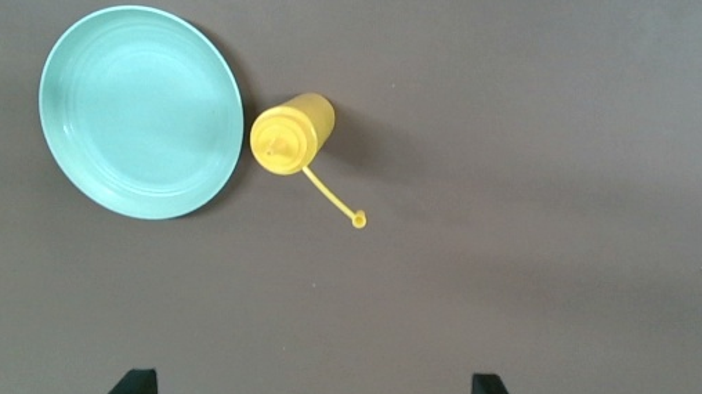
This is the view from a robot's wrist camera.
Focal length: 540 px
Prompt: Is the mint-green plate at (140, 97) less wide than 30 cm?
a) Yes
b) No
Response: a) Yes

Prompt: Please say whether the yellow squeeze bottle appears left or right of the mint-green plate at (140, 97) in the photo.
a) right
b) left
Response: a) right

